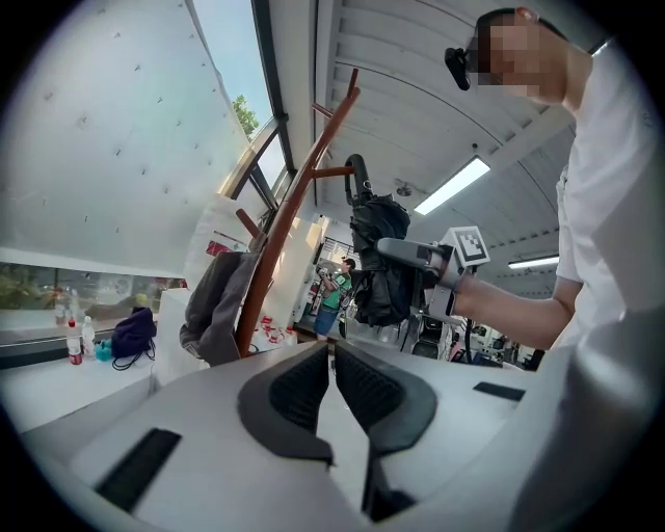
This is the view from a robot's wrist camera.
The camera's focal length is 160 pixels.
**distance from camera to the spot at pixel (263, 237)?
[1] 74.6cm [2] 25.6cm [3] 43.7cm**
[2]

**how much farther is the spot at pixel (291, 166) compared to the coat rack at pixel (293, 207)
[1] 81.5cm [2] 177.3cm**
[2]

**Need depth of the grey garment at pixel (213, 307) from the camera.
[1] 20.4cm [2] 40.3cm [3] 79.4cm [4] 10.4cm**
[1]

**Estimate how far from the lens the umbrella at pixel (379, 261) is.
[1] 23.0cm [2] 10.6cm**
[1]

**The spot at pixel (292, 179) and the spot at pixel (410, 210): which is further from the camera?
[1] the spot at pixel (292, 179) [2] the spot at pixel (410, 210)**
[2]

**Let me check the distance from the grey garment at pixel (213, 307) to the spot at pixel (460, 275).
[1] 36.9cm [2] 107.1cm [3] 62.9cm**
[1]

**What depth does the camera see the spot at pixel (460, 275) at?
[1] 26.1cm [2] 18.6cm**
[2]

